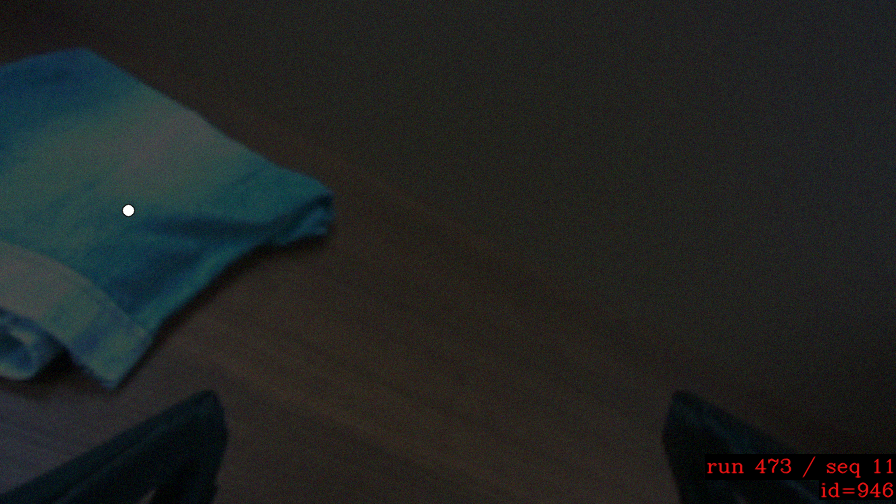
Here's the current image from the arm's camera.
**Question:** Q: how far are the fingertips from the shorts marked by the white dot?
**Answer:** Approximately 273 mm

